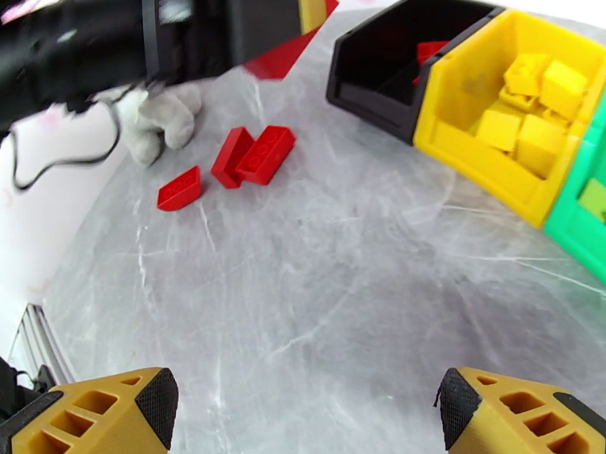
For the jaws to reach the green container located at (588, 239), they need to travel 17 cm right, 1 cm up and 6 cm forward.
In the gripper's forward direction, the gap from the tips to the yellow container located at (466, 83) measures 20 cm.
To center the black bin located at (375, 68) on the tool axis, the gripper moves 7 cm right and 8 cm up.
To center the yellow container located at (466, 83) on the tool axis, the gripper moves 13 cm right and 8 cm up.
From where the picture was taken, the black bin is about 33 cm away.
